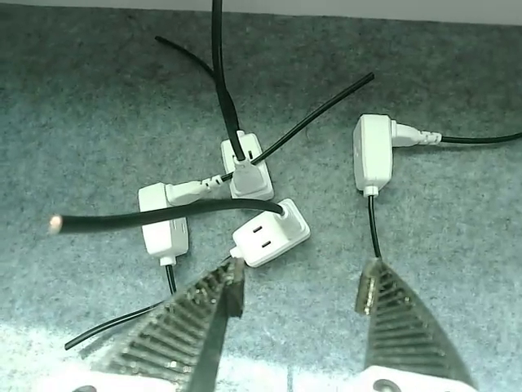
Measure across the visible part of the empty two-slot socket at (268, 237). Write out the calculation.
Physical span ≈ 3.1 cm
Edges: (255, 216), (279, 255)
Apparent span = sqrt((279 - 255)^2 + (255 - 216)^2) = 46 px
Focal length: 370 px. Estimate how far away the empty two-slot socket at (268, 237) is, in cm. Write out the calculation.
Distance = focal length * physical span / apparent span = 370 * 3.1 / 46 = 24.9 cm
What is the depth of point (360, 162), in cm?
25.1
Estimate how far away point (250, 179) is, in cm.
24.3
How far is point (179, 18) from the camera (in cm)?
32.2
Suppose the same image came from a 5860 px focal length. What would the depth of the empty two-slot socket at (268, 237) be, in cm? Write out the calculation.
Distance = focal length * physical span / apparent span = 5860 * 3.1 / 46 = 394.9 cm
